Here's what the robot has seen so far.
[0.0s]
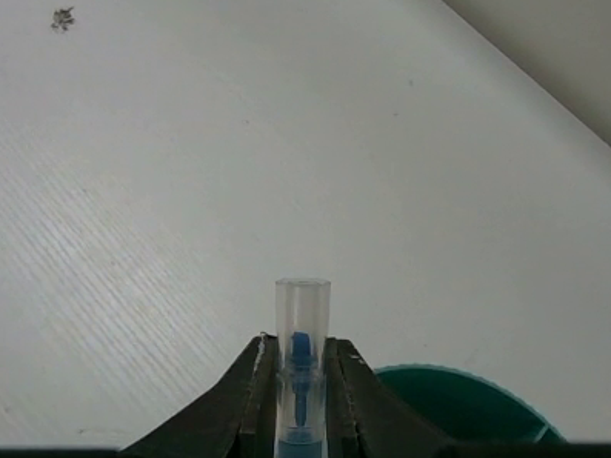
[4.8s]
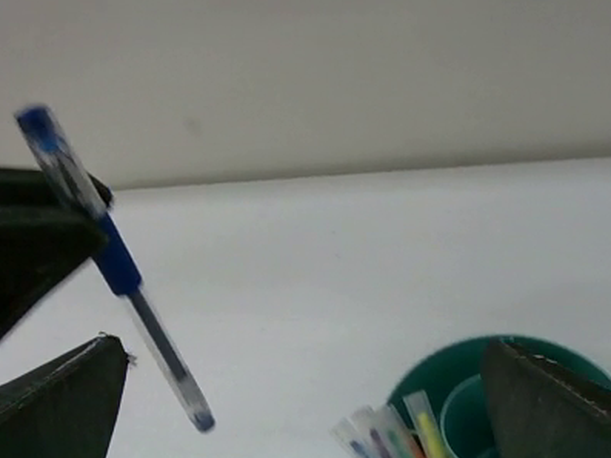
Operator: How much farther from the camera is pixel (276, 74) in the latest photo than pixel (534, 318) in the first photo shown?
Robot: 25.5 cm
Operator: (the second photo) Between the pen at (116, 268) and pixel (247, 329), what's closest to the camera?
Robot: the pen at (116, 268)
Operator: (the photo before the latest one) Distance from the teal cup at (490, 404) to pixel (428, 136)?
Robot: about 22.7 cm
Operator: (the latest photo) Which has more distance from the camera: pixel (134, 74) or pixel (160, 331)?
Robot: pixel (134, 74)
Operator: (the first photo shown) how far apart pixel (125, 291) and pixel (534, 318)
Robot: about 24.4 cm
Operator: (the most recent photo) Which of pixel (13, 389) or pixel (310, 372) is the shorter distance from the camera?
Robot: pixel (13, 389)
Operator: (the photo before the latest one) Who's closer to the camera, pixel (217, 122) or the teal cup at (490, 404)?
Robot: the teal cup at (490, 404)
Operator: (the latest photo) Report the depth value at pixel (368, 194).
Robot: about 66.0 cm
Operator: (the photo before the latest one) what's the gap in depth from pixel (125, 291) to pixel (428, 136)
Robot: about 10.2 cm
